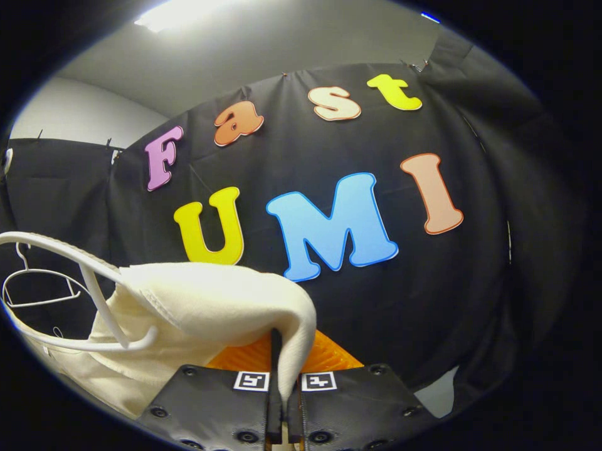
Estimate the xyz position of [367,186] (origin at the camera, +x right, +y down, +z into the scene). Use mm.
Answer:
(202, -134, 575)

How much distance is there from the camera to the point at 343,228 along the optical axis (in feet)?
1.891

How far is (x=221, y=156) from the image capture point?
67.6 cm

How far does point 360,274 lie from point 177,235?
2.211 ft

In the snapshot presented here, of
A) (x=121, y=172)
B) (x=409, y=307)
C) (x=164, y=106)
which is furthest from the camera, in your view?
(x=164, y=106)

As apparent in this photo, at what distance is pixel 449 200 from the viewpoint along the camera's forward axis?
20.59 inches

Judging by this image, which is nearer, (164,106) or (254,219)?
(254,219)

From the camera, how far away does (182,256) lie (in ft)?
2.148

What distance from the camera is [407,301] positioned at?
0.537m

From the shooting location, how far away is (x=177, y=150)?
0.711 metres

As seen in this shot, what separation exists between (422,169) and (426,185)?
0.063 meters

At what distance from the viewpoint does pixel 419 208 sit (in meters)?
0.546

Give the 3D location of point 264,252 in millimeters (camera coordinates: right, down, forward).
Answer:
(-114, 95, 611)

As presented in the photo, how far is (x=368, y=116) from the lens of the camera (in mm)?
597

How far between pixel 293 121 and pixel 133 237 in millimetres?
891

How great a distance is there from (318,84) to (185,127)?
634 mm

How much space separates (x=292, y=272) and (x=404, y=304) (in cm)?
38.9

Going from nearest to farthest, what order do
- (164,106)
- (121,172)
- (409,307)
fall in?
1. (409,307)
2. (121,172)
3. (164,106)

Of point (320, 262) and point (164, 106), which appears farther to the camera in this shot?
point (164, 106)

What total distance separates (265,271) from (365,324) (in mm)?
385

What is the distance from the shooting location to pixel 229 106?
689mm

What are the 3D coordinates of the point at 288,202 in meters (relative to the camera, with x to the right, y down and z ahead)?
(-0.037, -0.080, 0.609)

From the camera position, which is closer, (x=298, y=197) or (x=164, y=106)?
(x=298, y=197)
